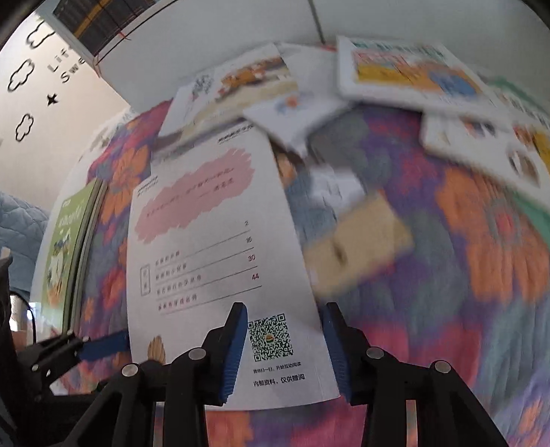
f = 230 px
Distance of the tan book at (357,244) from the lens? Reply in plain English.
It's 13.0cm away.
Which is farther away in this picture, the point at (398,218) or the point at (400,133)? Reply in plain English.
The point at (400,133), I'd say.
Depth reading at the point at (322,166)? Reply in plain English.
16.1cm or so.
